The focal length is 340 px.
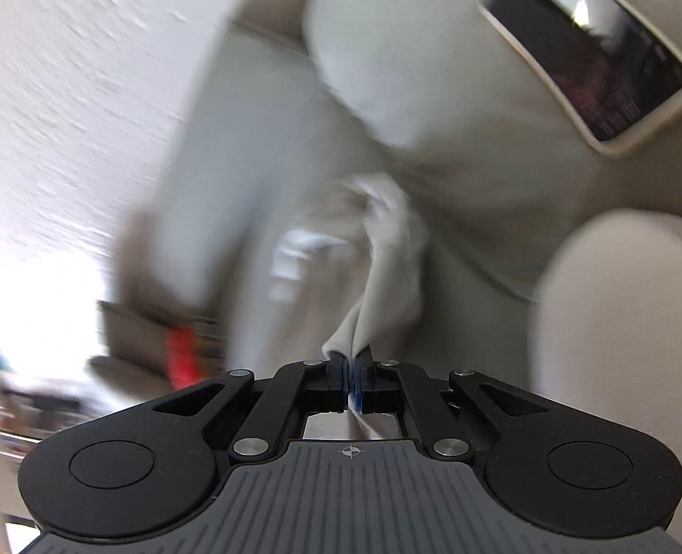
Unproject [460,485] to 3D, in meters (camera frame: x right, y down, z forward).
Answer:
(0.019, 0.035, 0.046)

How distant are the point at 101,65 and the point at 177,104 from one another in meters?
0.219

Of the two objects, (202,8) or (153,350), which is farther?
(153,350)

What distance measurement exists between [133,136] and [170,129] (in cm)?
9.5

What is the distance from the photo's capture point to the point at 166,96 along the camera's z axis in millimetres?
592

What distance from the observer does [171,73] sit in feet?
1.828

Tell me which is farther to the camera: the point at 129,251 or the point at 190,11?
the point at 129,251

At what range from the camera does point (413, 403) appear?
0.075 m

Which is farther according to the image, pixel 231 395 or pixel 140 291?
pixel 140 291

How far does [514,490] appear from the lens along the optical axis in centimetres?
4.3

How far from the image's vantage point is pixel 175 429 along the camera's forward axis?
60mm

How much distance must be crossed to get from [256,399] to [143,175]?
2.759ft

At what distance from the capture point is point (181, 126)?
2.158 feet

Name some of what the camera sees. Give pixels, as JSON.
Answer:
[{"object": "cream-cased phone", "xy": [589, 72]}]

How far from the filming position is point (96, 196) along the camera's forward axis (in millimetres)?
710

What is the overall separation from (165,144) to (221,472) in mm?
817

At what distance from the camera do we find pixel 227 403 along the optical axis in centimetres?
7.4

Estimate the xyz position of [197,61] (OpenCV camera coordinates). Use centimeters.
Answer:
(-30.4, -44.7, 55.5)
